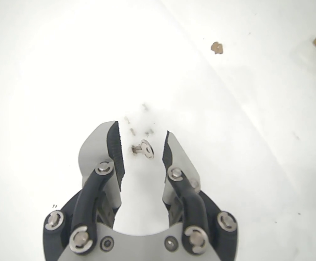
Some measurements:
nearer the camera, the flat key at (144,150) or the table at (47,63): the flat key
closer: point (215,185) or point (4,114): point (215,185)
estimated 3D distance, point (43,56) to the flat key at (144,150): 18.5 cm
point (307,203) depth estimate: 13.4 cm
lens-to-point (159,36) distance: 16.8 cm
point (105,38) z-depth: 17.6 cm
